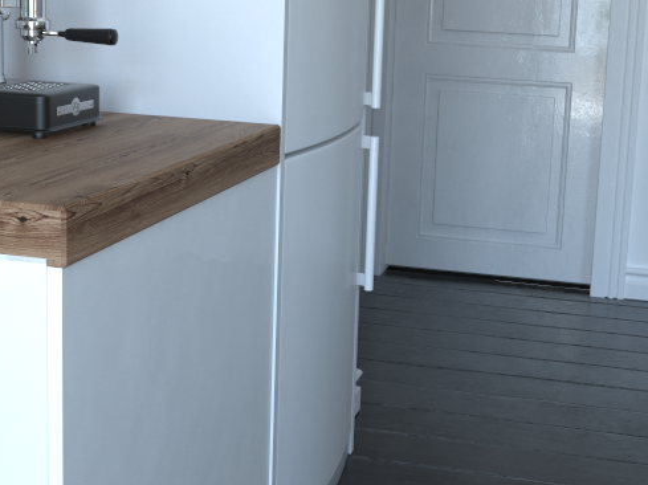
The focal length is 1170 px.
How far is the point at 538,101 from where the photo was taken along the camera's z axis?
4.24m

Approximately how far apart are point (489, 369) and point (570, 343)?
1.27 ft

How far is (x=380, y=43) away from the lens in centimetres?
259

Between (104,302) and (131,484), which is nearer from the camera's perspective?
(104,302)

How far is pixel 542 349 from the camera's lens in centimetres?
366

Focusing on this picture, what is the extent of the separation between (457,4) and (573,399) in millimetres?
1662

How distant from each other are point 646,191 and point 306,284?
2.21 m

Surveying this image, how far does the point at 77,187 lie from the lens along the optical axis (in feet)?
4.85

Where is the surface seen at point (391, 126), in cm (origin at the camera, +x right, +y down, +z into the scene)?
(26, -44, 441)

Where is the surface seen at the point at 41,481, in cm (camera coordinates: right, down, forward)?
(-33, 28, 145)

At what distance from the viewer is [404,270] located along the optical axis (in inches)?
182

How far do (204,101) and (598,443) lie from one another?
4.75ft

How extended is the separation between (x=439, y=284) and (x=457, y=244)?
0.18 m

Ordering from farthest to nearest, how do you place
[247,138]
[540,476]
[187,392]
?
[540,476], [247,138], [187,392]

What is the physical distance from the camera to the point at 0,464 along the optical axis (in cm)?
146

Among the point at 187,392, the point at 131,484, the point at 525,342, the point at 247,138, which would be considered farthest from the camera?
the point at 525,342

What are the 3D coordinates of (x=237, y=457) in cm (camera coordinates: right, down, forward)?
(-15, 37, 207)

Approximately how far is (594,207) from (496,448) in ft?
5.26

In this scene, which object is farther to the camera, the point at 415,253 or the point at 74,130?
the point at 415,253

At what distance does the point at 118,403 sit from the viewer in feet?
5.16

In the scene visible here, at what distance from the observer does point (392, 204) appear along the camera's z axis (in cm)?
448

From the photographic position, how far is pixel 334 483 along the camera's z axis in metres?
2.67

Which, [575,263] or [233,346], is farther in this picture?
[575,263]
